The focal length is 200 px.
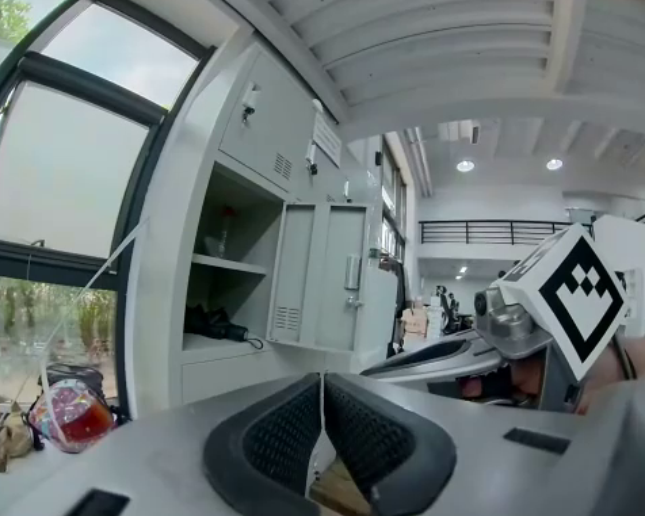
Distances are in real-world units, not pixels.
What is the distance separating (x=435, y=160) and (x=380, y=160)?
4163 mm

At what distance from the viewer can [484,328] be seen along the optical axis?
5.16 inches

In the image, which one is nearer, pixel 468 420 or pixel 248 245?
pixel 468 420

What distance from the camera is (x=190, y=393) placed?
13.33 inches

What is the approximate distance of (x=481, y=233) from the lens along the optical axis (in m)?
5.20

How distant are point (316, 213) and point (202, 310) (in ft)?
1.44

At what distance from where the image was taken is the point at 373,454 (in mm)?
61

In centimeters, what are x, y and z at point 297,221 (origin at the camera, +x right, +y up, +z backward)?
(-7.4, 11.0, -60.3)

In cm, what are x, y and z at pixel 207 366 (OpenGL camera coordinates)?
(-25.8, -24.2, -38.5)

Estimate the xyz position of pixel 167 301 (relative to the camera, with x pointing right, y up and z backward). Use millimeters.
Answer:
(-309, -82, -342)

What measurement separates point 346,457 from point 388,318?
4.567ft

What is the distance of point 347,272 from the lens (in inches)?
21.76

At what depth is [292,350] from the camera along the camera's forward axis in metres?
0.63

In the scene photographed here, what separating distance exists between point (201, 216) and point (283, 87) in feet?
1.84

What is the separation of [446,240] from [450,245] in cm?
20.5

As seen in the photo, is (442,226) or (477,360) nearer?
(477,360)

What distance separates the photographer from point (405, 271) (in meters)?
3.01

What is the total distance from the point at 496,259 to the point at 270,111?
676.5cm

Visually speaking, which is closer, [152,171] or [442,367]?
[442,367]

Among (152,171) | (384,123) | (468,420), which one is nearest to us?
(468,420)

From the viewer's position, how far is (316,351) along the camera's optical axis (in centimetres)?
74.9

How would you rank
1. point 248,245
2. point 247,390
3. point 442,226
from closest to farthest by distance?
point 247,390
point 248,245
point 442,226

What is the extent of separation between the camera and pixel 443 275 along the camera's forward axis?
5705mm
